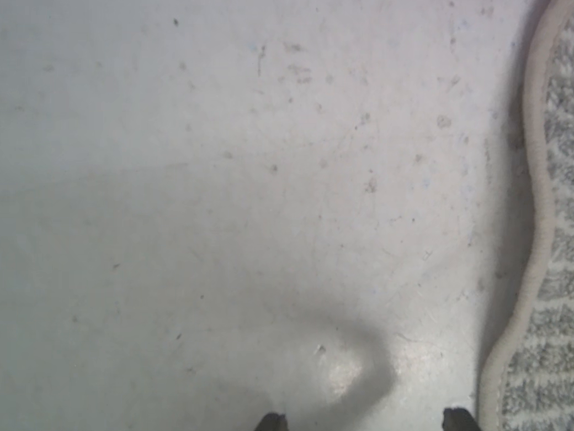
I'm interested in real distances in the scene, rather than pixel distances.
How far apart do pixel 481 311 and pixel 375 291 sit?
1.48 inches

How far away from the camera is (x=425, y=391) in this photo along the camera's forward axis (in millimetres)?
106

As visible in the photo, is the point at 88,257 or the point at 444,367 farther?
the point at 444,367

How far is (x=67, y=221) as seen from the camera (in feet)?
0.278

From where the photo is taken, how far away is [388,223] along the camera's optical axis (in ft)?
0.325

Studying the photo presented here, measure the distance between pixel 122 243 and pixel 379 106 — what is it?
6.9cm

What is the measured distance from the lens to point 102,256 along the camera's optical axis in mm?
86

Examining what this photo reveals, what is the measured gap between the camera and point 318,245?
9.6 cm

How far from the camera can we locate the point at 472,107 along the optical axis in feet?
0.334

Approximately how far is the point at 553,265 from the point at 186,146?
114mm

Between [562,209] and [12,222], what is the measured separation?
14.4cm

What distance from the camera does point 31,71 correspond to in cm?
8.2

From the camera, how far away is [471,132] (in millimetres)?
102

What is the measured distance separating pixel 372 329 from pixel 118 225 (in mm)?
67

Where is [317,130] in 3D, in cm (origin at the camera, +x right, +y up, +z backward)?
(0.8, 2.0, -9.3)

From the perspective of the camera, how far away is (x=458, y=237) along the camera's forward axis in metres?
0.104

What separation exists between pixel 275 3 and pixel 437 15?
1.79 inches

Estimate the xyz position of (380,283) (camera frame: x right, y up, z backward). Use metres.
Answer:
(0.027, -0.018, -0.100)

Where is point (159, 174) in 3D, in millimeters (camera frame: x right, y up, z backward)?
(-27, 8, -87)

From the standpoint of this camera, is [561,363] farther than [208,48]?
Yes
